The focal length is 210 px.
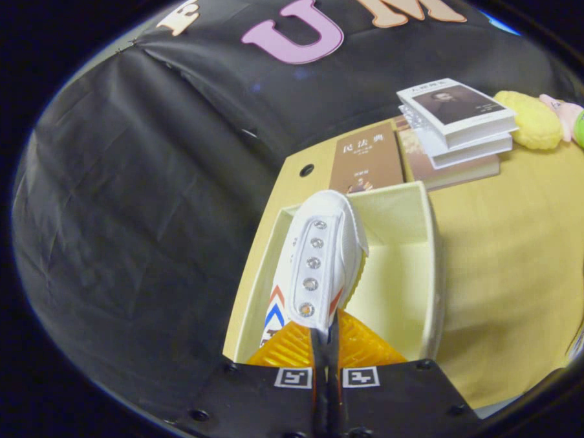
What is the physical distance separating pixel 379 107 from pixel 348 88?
139 mm

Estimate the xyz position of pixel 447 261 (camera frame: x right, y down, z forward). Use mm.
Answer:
(223, 69, 243)

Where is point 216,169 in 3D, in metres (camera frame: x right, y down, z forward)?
(-0.313, -0.230, 0.816)

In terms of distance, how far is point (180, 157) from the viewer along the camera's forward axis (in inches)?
27.33

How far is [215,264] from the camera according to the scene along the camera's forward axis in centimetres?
74.7

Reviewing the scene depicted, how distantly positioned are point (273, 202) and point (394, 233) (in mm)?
452

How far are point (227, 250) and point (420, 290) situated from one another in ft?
2.286

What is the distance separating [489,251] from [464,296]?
0.085 meters

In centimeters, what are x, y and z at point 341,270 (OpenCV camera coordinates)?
(3.1, 3.9, 13.2)

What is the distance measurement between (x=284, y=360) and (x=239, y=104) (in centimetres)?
96.1

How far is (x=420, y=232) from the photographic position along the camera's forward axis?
0.252 metres

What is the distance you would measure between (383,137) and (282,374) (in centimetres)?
53.0

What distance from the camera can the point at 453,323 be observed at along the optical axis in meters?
0.186

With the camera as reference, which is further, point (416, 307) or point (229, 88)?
point (229, 88)

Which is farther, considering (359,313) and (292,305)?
(359,313)

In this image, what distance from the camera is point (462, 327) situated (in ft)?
0.572

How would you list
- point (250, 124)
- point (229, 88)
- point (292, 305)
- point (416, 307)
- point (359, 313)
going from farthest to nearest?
point (250, 124), point (229, 88), point (359, 313), point (416, 307), point (292, 305)

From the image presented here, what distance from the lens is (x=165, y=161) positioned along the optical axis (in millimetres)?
653

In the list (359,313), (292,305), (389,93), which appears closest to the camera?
(292,305)

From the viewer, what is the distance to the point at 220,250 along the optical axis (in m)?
0.772

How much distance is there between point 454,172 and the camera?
277mm

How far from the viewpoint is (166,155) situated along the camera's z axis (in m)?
0.654

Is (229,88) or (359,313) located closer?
(359,313)
